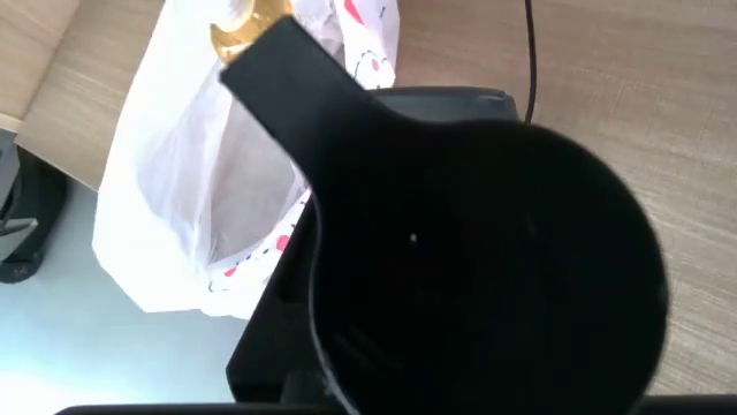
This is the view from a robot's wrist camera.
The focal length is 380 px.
Seen from the camera, of point x=142, y=375 and point x=620, y=22 the further one is point x=142, y=375.
The distance between the lens and point x=25, y=43 is five hundred twenty-six millimetres.
The estimated depth of point x=13, y=74 from the camera is five hundred twenty-eight millimetres.
Of point x=12, y=186 and point x=662, y=170, the camera is closer to point x=662, y=170.
The camera is separated from point x=697, y=29 by three hundred five millimetres.
